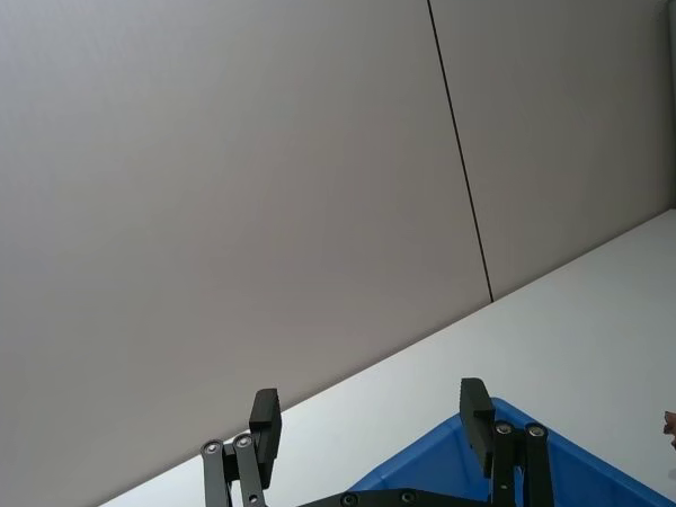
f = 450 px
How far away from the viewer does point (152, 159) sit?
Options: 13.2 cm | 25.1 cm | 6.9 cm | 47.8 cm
47.8 cm
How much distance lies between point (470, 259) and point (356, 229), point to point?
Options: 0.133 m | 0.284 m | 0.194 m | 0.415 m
0.194 m
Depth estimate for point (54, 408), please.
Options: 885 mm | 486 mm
486 mm
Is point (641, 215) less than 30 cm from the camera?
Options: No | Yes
No
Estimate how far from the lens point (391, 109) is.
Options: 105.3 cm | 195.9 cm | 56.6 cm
56.6 cm
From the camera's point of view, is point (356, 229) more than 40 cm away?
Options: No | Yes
Yes
